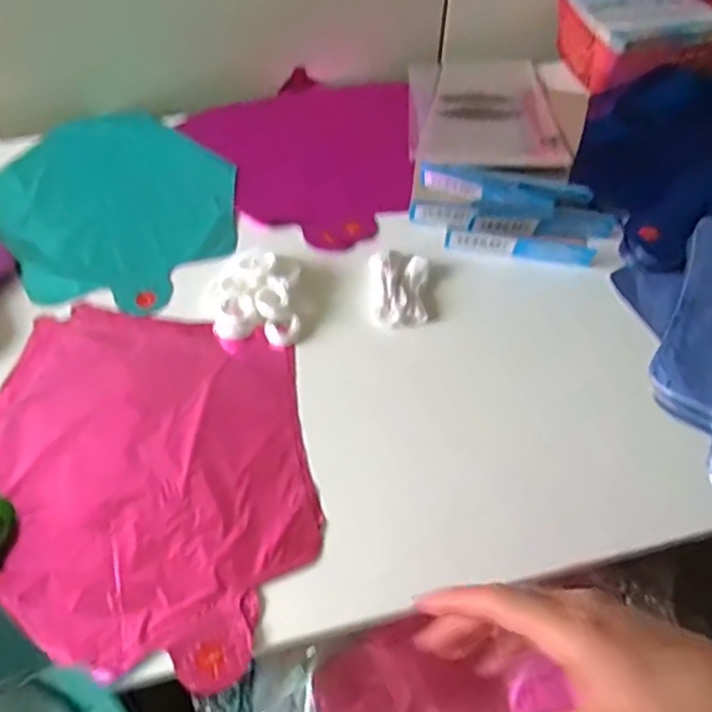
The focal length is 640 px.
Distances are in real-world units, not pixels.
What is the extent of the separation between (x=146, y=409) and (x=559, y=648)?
0.974ft

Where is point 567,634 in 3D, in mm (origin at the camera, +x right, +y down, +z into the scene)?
(90, 119, 275)

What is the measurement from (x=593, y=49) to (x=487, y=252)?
0.249 m

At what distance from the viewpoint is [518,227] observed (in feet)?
1.718

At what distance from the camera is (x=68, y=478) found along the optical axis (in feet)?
1.359

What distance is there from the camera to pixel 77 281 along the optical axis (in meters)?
0.503

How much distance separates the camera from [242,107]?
678 mm

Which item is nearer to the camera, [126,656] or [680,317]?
[126,656]

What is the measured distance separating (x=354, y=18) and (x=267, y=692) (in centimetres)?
60.2

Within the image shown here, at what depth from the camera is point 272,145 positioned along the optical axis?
637mm

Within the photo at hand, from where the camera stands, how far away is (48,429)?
1.417 ft

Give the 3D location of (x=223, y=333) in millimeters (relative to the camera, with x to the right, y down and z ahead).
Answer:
(-96, -17, 468)

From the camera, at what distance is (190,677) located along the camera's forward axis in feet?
1.137

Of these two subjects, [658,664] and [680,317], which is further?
[680,317]

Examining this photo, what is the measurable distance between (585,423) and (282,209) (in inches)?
18.77

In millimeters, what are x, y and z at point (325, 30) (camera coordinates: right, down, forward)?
(-31, -330, 653)

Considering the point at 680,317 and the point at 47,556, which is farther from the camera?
the point at 680,317

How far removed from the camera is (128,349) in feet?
1.538

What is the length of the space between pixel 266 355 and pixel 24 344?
178 millimetres

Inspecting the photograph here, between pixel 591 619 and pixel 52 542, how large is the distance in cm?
30.9

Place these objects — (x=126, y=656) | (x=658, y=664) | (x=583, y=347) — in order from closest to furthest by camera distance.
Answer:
(x=658, y=664), (x=126, y=656), (x=583, y=347)

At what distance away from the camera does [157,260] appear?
52.0cm

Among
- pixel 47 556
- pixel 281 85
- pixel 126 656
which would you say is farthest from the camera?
pixel 281 85
